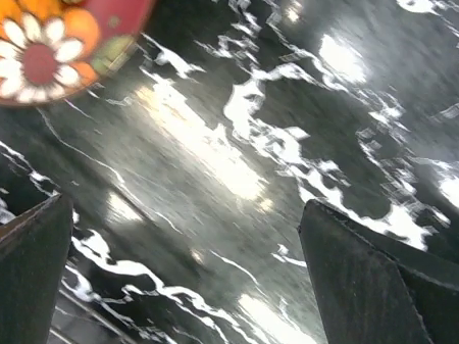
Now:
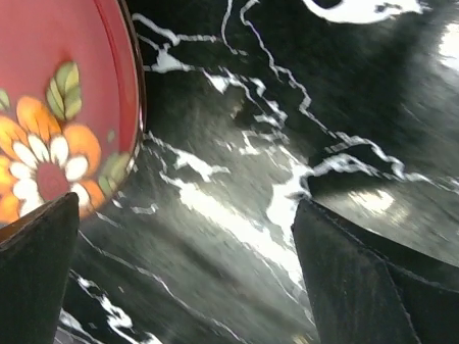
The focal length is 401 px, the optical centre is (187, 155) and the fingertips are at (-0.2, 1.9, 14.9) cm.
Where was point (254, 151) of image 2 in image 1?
[226, 54]
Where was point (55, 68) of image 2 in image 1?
out of view
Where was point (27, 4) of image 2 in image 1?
out of view
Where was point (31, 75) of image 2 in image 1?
out of view
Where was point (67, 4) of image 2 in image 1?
out of view
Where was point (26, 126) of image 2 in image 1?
[23, 4]
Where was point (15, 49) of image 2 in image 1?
out of view
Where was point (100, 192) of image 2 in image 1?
[92, 72]
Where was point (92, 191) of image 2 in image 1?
[83, 71]
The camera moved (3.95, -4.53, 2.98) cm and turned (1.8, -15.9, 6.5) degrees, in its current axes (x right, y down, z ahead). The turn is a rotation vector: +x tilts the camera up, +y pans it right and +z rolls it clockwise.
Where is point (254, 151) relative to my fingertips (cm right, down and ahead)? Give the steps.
In image 1: (226, 54)
Lens distortion: small
With the camera's turn undone = (226, 54) rotated by (-1.8, 15.9, -6.5) degrees = (331, 51)
Disparity in y = 51 - 151 = -100 px
Pixels from centre = 51 - 155 = -104 px
Depth = (focal length × move down - pixels from centre × move ahead) / disparity = (401 × (-4.53) - (-104) × 2.98) / (-100) = (-1816.53 - (-309.92)) / (-100) = -1506.61 / (-100) = 15.1 cm
Right of the camera = (x - centre x) × depth / focal length = (254 - 187) × 15.1 / 401 = 2.5 cm
Down from the camera = (y - centre y) × depth / focal length = (151 - 155) × 15.1 / 401 = -0.2 cm
From the fingertips = (right, down, depth) - fingertips = (2.5, -0.2, 15.1) - (-0.2, 1.9, 14.9) = (2.7, -2.1, 0.2) cm
If I closed now, would that point be between the fingertips? no
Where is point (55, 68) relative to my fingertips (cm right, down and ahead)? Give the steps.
In image 1: out of view, so can't triangulate
Depth by eye ≈ 15.0 cm
Right of the camera = (x - centre x) × depth / focal length = (55 - 187) × 15.0 / 401 = -4.9 cm
Down from the camera = (y - centre y) × depth / focal length = (68 - 155) × 15.0 / 401 = -3.3 cm
From the fingertips = (right, down, depth) - fingertips = (-4.9, -3.3, 15.0) - (-0.2, 1.9, 14.9) = (-4.7, -5.2, 0.1) cm
If I closed now, would that point be between the fingertips? no
